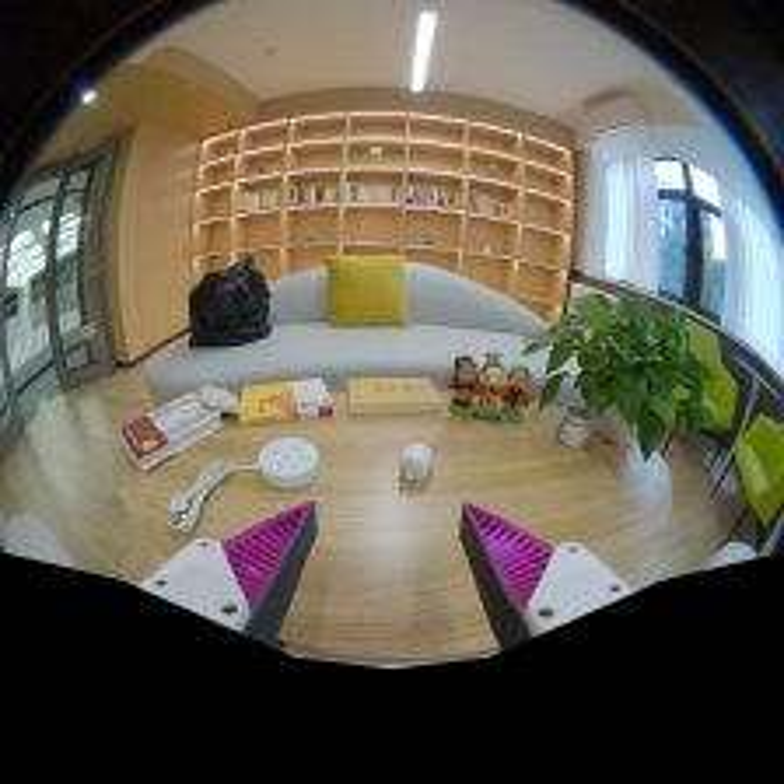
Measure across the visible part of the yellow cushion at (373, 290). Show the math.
True size ≈ 35.7 cm
Edge pixels: (330, 290), (404, 290)
Apparent size = 404 - 330 = 74 px
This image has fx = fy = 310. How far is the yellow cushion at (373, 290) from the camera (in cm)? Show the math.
Depth = focal length · true size / apparent size = 310 · 35.7 / 74 = 149.6 cm
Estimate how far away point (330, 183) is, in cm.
238.4
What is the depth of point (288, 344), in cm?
116.8
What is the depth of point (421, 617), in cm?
26.6
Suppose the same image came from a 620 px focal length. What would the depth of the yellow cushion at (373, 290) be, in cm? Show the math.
Depth = focal length · true size / apparent size = 620 · 35.7 / 74 = 299.1 cm
